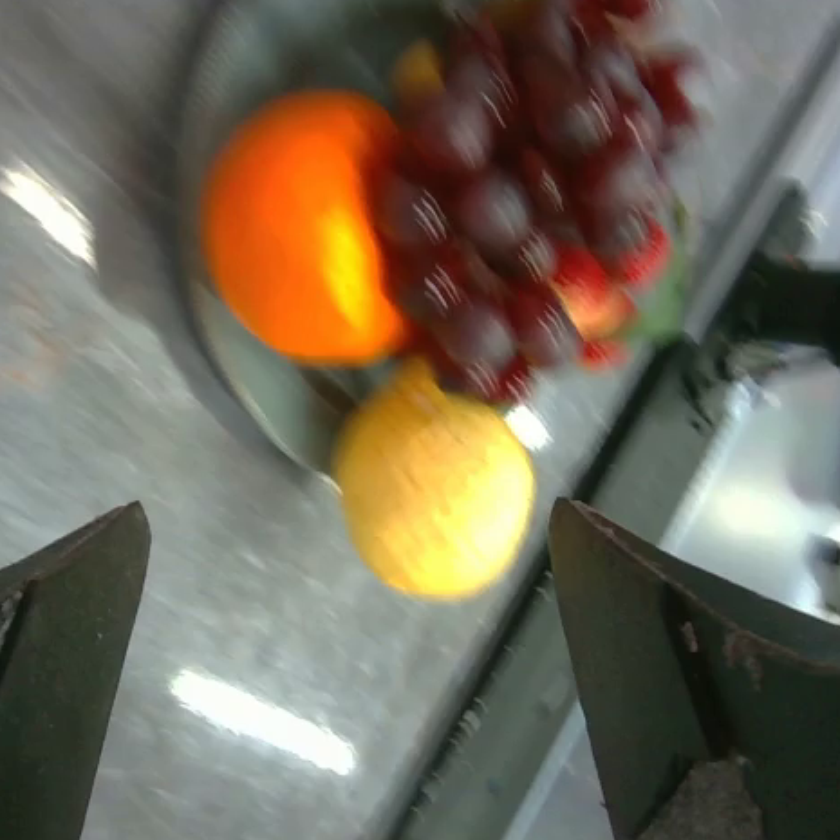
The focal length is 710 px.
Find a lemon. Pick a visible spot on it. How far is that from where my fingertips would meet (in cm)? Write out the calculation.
Where the fingertips would meet: pixel (347, 519), depth ≈ 14.9 cm
Lemon: pixel (430, 468), depth ≈ 23.8 cm
Forward = object depth - fingertip depth = 23.8 - 14.9 = 8.9 cm
Right of the fingertips ≈ 2.7 cm
Down from the fingertips ≈ -0.6 cm
Total distance = √(forward² + right² + down²) = √(8.9² + 2.7² + (-0.6)²) = 9.3 cm
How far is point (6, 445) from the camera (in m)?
0.224
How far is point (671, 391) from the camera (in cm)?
50.0
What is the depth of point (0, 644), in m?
0.087
